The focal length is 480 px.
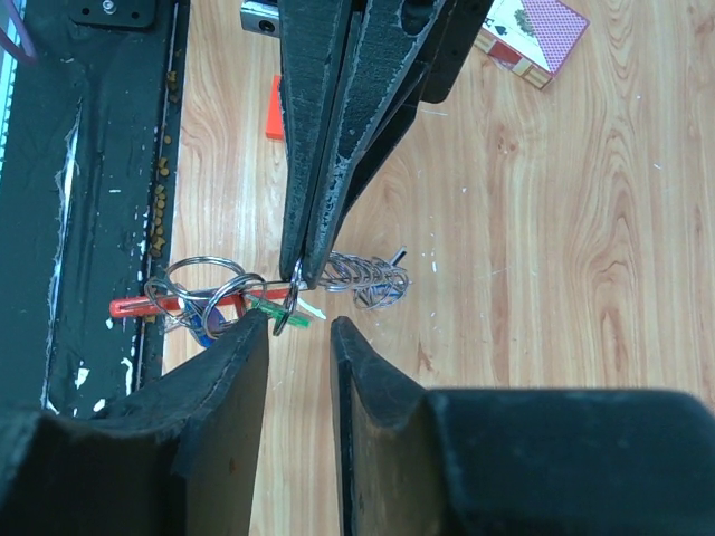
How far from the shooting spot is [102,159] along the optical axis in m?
0.367

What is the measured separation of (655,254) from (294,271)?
391 millimetres

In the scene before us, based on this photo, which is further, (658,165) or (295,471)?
(658,165)

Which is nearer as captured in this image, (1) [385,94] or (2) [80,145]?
(1) [385,94]

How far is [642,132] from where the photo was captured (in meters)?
0.438

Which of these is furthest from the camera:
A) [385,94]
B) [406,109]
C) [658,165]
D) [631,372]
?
[658,165]

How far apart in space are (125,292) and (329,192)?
11.32 inches

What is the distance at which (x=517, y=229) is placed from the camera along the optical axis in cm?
41.0

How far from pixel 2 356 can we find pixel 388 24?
37.4 cm

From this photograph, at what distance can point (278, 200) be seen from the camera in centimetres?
38.4

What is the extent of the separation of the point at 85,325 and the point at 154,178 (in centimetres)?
12.7

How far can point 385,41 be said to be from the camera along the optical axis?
116 millimetres

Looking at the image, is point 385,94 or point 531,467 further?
point 385,94

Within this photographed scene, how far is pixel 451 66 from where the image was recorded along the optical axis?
0.526 ft

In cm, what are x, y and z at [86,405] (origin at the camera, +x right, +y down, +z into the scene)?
(-20.4, 10.4, 34.4)

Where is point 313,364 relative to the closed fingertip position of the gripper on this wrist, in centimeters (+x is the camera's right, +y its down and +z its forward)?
(-1.6, 5.8, 22.4)

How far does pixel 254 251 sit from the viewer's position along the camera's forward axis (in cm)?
37.6

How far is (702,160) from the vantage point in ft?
1.453

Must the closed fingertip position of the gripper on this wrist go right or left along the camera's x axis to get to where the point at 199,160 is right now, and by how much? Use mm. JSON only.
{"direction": "left", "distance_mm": 110}

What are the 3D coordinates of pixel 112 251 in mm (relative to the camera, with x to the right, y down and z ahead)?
(-193, -13, 360)

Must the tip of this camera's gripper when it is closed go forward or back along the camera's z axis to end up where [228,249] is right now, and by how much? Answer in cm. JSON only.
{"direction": "forward", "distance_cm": 22.6}

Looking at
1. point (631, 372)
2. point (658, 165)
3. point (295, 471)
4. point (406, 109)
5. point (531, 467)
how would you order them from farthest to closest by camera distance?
point (658, 165) > point (631, 372) > point (295, 471) > point (406, 109) > point (531, 467)

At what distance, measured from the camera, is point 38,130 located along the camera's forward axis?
1.181 feet

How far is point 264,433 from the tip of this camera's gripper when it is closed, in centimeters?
24.4

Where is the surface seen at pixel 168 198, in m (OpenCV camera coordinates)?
(-0.153, -0.056, 0.374)

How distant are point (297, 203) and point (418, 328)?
27.0 centimetres

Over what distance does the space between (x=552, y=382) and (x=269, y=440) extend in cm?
22.9
